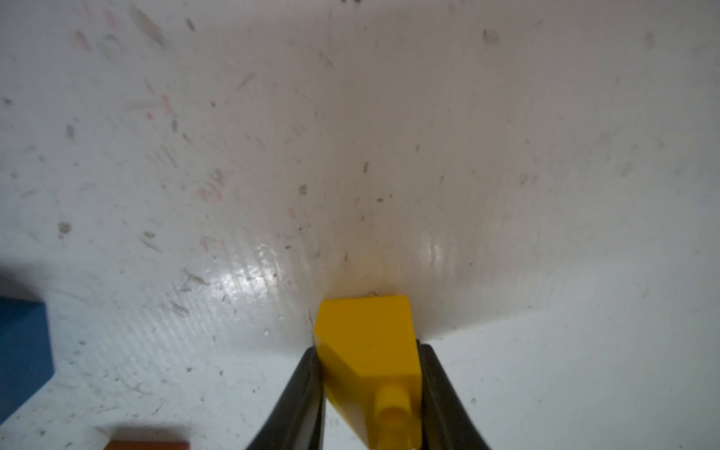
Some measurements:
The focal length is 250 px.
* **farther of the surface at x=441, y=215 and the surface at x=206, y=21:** The surface at x=441, y=215.
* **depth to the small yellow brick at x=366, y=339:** 7.7 centimetres.
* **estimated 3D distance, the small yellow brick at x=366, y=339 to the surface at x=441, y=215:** 4.6 centimetres.
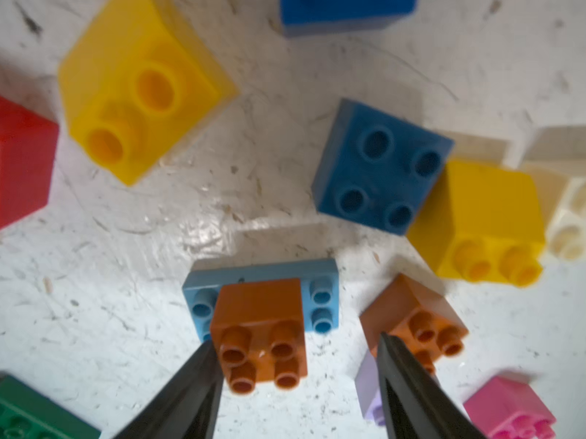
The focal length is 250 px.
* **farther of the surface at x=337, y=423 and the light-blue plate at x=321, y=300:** The surface at x=337, y=423.
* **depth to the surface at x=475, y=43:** 7.9 centimetres.
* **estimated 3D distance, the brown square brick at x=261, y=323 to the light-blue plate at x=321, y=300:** 2.9 centimetres.
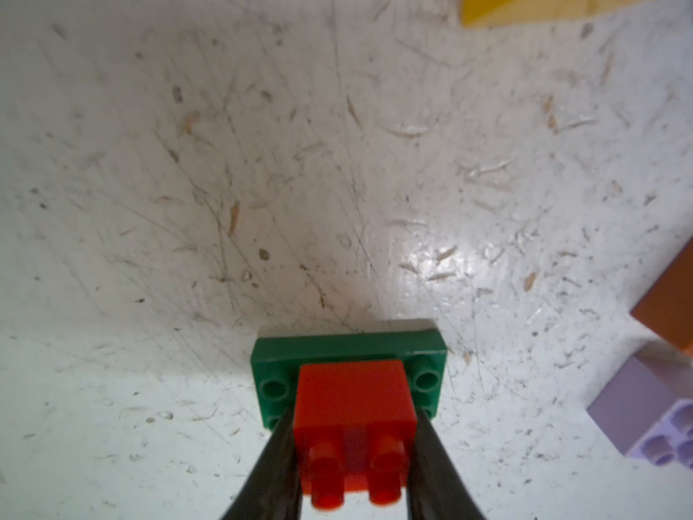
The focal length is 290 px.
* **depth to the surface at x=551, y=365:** 11.1 centimetres.
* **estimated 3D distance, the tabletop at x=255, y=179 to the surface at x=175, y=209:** 2.3 centimetres.
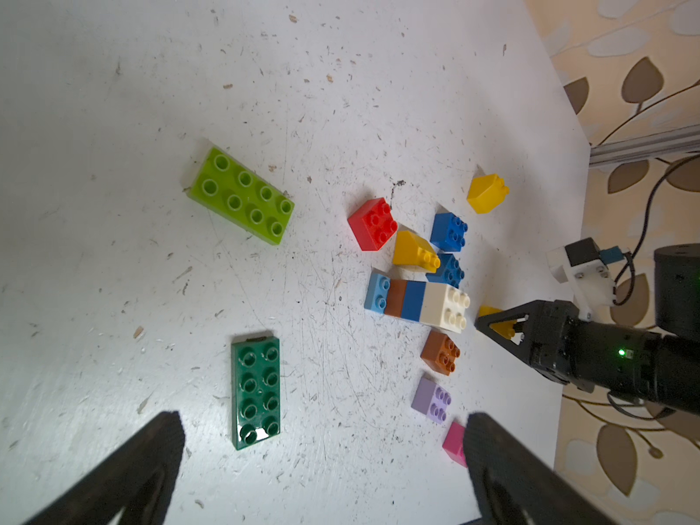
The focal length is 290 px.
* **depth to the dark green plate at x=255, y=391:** 18.9 centimetres.
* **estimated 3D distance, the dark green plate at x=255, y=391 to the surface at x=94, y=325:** 9.8 centimetres.
